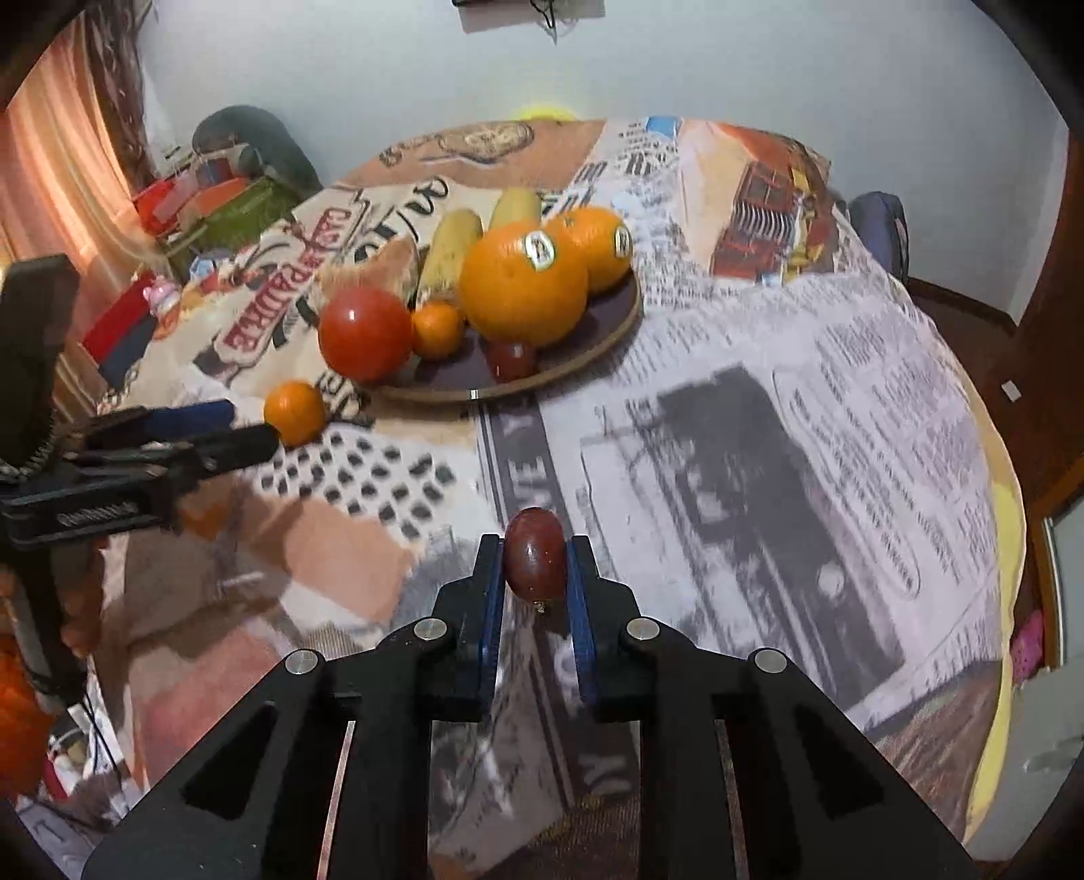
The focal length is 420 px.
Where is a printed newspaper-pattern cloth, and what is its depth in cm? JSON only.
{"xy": [778, 405], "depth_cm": 18.1}
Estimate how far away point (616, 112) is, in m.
0.935
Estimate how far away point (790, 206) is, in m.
0.297
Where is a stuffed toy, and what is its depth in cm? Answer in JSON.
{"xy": [250, 145], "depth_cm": 94.9}
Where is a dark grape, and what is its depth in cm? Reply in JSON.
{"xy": [512, 358], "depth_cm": 19.5}
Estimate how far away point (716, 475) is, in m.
0.167
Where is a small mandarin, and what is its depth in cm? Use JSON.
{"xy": [437, 330], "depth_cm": 21.2}
